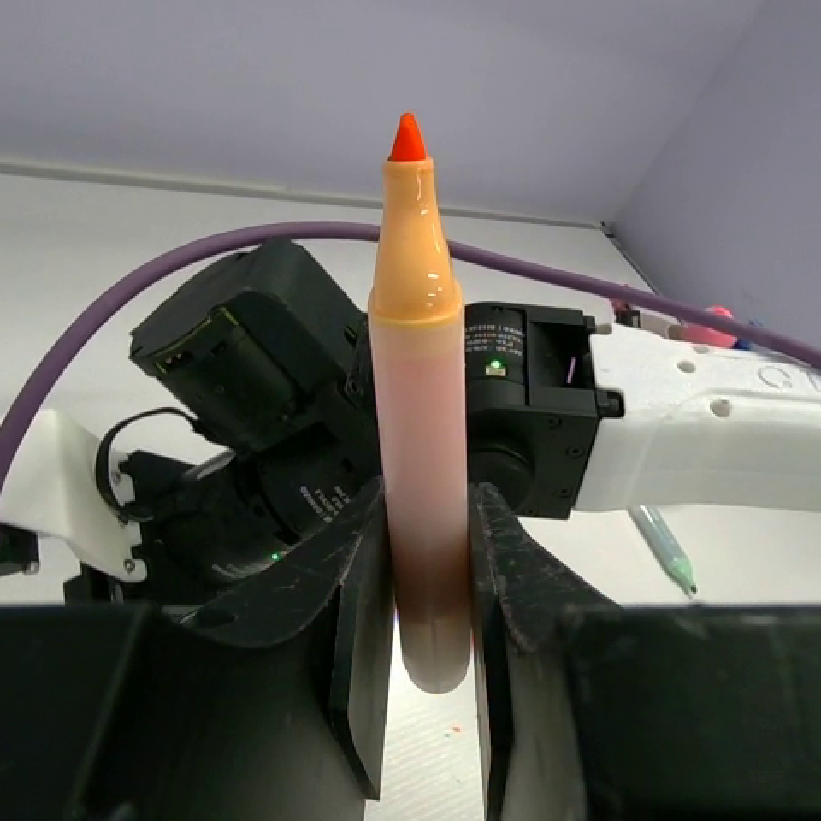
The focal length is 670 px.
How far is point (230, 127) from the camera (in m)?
0.666
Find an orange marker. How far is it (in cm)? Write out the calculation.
Pixel: (414, 307)
Edge pixels: (377, 404), (464, 401)
Apparent span = √((464 - 377)² + (404 - 401)²) = 87 px
Physical span ≈ 1.4 cm
Distance from the camera = focal length × physical span / apparent span = 670 × 1.4 / 87 = 10.8 cm
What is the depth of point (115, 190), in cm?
61.2
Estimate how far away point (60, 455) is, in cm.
24.3
